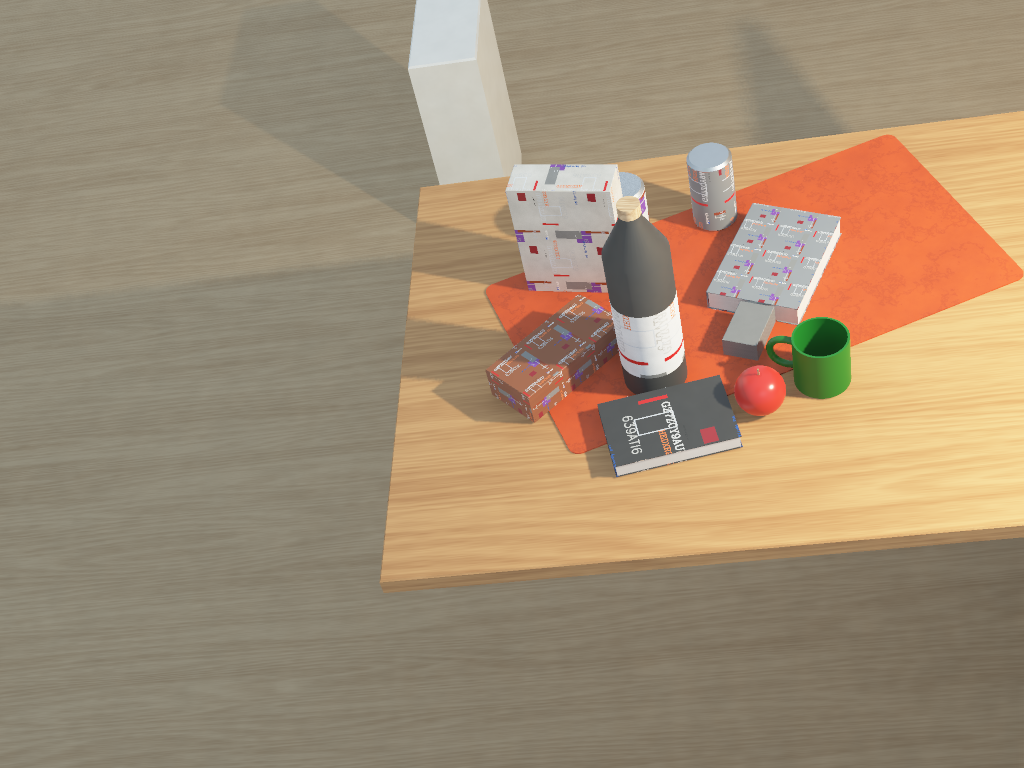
The distance between the lens and the box located at x=554, y=358 is 2.1 metres.
Measured from the camera, the book located at x=775, y=261 is 2.2 metres away.
From where the picture was taken, the spot at x=777, y=510 is about 1.9 metres away.
The range from the camera to the can located at x=712, y=186 is 2.2 metres.
As far as I can tell, the spot at x=390, y=368 is 3.5 metres from the camera.
